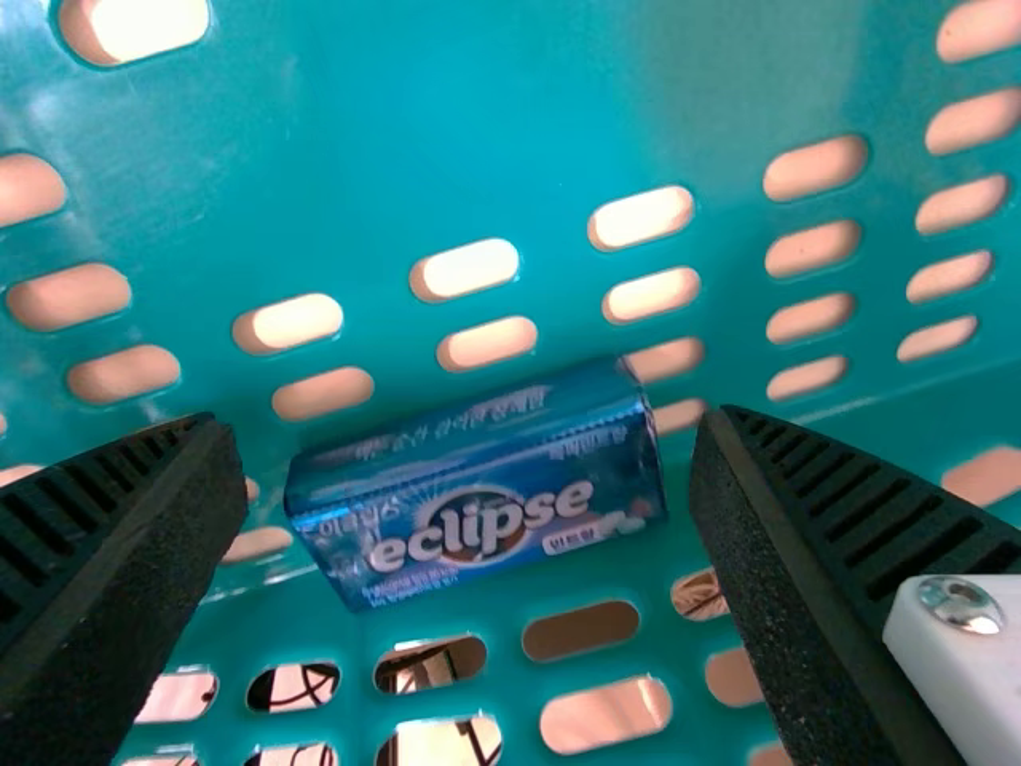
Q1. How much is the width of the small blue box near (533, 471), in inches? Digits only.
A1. 1.5

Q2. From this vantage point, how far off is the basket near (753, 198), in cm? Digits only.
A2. 13.0

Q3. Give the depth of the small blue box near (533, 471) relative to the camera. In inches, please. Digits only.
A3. 5.0

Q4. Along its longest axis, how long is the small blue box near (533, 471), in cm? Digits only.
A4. 7.6

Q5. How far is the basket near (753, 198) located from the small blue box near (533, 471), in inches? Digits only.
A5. 2.9

